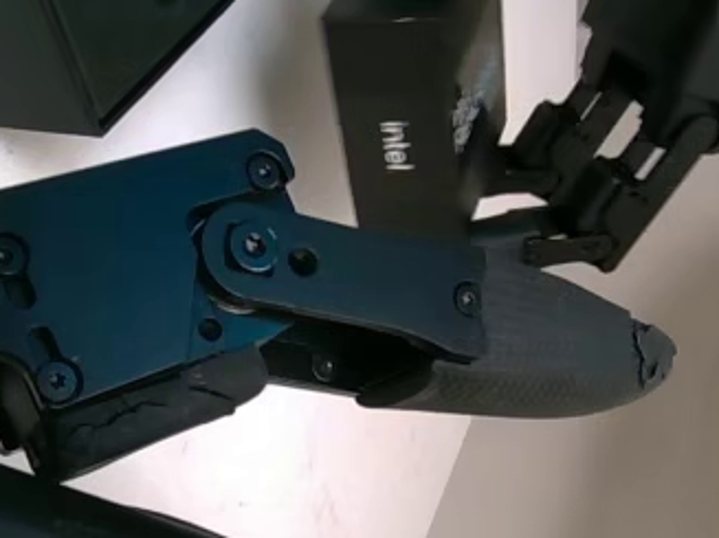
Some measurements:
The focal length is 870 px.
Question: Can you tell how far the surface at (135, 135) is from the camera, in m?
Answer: 0.283 m

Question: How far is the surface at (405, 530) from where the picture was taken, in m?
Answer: 0.678 m

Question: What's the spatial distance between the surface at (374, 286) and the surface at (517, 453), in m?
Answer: 0.820 m

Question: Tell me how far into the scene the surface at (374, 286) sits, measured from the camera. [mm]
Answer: 96 mm

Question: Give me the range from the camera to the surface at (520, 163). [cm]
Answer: 41.0 cm

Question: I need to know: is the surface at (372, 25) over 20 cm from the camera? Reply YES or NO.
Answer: YES

